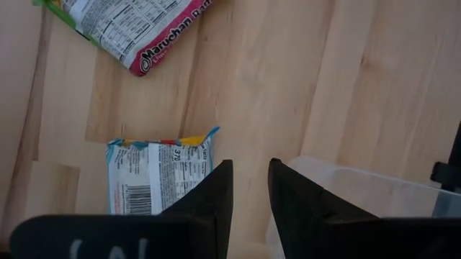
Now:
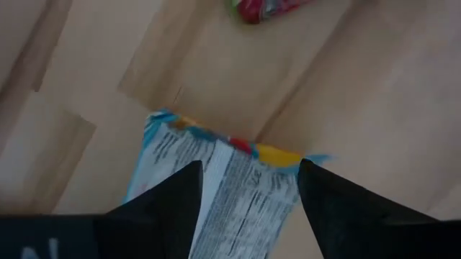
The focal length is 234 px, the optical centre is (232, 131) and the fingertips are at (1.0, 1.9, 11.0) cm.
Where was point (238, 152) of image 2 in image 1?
[163, 144]
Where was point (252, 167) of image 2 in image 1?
[173, 149]
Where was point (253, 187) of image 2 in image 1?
[178, 160]
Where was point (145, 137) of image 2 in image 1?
[107, 157]
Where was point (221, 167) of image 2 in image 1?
[156, 157]
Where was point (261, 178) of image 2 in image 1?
[180, 153]
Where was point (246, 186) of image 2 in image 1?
[175, 161]
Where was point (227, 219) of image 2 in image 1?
[173, 185]
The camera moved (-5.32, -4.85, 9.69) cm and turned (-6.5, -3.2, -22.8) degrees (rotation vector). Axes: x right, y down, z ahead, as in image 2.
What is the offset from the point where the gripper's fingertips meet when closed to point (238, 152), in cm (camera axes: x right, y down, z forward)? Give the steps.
Same point in image 1: (163, 144)
Lens distortion: small
Corrected for the turn = (163, 144) rotated by (6.5, 3.2, 22.8) degrees = (182, 93)
Shift in y = 93 − 152 = -59 px
Pixels from centre = 93 − 131 = -38 px
Depth = (focal length × move down − pixels from centre × move ahead) / shift = (234 × (-4.85) − (-38) × 9.69) / (-59) = (-1134.9 − (-368.22)) / (-59) = -766.68 / (-59) = 13.0 cm
Right of the camera = (x − centre x) × depth / focal length = (238 − 232) × 13.0 / 234 = 0.3 cm
Down from the camera = (y − centre y) × depth / focal length = (152 − 131) × 13.0 / 234 = 1.2 cm
From the fingertips = (right, down, depth) − fingertips = (0.3, 1.2, 13.0) − (1.0, 1.9, 11.0) = (-0.7, -0.7, 2.0) cm
Is that point where the fingertips would close? no
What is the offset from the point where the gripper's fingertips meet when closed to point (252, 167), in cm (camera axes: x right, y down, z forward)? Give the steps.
Same point in image 1: (173, 149)
Lens distortion: small
Corrected for the turn = (173, 149) rotated by (6.5, 3.2, 22.8) degrees = (189, 102)
Shift in y = 102 − 167 = -65 px
Pixels from centre = 102 − 131 = -29 px
Depth = (focal length × move down − pixels from centre × move ahead) / shift = (234 × (-4.85) − (-29) × 9.69) / (-65) = (-1134.9 − (-281.01)) / (-65) = -853.89 / (-65) = 13.1 cm
Right of the camera = (x − centre x) × depth / focal length = (252 − 232) × 13.1 / 234 = 1.1 cm
Down from the camera = (y − centre y) × depth / focal length = (167 − 131) × 13.1 / 234 = 2.0 cm
From the fingertips = (right, down, depth) − fingertips = (1.1, 2.0, 13.1) − (1.0, 1.9, 11.0) = (0.1, 0.1, 2.1) cm
Is that point where the fingertips would close? no
